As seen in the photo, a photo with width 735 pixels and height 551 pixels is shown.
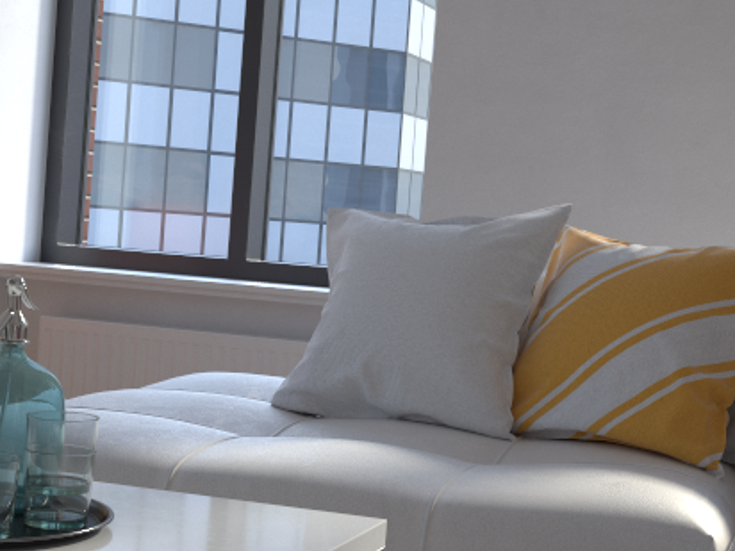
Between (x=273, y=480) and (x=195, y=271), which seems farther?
(x=195, y=271)

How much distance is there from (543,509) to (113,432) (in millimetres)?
733

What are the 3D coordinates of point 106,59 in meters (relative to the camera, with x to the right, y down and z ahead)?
(-0.82, -0.67, 4.95)

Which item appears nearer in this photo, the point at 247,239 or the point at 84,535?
the point at 84,535

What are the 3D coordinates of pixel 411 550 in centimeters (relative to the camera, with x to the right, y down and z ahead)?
(6, 40, 228)

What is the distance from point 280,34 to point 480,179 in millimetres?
985

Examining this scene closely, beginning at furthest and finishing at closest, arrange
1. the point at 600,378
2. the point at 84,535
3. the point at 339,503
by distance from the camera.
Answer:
the point at 600,378 → the point at 339,503 → the point at 84,535

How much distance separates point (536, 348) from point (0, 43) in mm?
2301

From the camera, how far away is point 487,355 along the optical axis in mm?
2886

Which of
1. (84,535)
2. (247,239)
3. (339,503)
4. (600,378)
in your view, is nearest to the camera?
(84,535)

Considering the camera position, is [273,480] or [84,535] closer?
[84,535]

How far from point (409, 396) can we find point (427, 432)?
0.11 m

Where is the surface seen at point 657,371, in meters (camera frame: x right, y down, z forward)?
(0.50, 0.17, 2.73)

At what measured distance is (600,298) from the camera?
9.40ft

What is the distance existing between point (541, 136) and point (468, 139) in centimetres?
19

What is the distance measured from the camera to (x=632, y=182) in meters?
4.01

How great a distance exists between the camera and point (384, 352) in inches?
116

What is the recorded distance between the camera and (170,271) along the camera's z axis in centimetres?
476

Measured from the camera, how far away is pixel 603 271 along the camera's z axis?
2914 millimetres

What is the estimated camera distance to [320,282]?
4.62m

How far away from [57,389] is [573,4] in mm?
2569

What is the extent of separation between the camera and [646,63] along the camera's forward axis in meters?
3.99

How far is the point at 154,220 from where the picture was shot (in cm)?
491
